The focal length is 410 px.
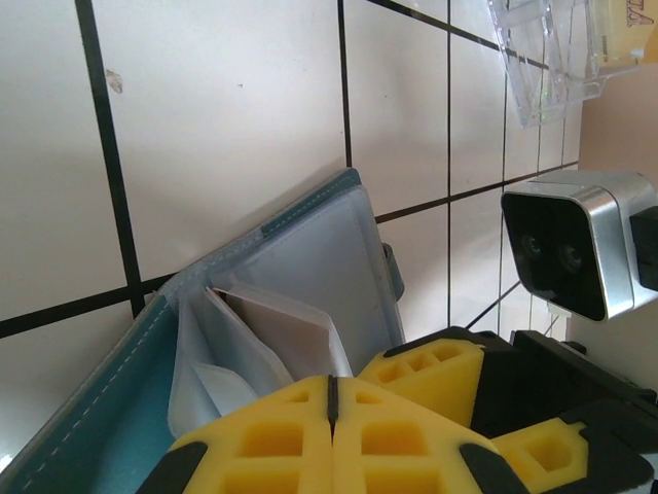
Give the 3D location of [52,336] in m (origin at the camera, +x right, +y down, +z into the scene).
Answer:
(-0.068, 0.022, 0.100)

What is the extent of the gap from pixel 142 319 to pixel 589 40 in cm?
38.2

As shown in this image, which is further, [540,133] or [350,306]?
[540,133]

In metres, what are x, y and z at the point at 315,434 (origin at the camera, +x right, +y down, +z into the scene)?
(-0.002, 0.030, 0.067)

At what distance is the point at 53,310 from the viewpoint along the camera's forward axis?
0.10 m

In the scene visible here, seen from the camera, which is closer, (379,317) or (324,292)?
(324,292)

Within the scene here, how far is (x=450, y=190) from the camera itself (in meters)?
0.26

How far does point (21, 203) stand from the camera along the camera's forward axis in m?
0.09

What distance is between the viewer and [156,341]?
0.12m

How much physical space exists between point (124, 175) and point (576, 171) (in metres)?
0.14

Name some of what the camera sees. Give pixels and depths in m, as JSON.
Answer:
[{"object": "soft teal leather-like card holder", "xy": [103, 422], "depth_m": 0.106}]

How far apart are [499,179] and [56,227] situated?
30.6 centimetres

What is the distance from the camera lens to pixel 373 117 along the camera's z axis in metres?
0.19

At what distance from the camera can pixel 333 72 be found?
0.545 ft

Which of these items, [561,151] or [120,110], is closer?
[120,110]

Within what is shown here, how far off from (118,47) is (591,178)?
0.14 m

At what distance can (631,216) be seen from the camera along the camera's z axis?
4.34 inches

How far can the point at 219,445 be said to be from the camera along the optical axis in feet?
0.21
